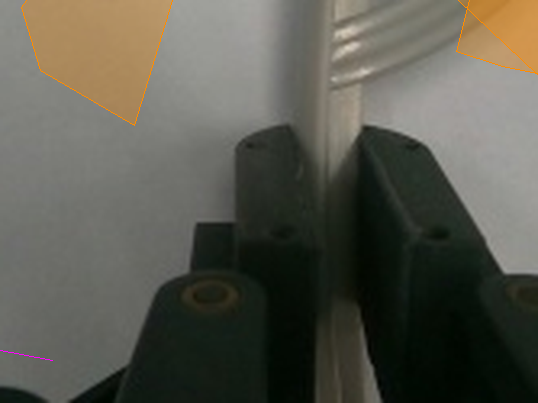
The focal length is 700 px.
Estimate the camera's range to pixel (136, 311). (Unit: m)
0.112 m
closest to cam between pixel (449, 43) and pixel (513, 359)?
pixel (513, 359)
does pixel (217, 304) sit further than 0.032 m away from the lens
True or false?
true
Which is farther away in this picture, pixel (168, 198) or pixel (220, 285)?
pixel (168, 198)
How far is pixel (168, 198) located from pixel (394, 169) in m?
0.041 m
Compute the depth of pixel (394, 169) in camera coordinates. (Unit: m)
0.084 m
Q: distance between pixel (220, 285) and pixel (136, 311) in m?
0.046 m
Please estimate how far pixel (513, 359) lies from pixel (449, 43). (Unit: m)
0.045 m
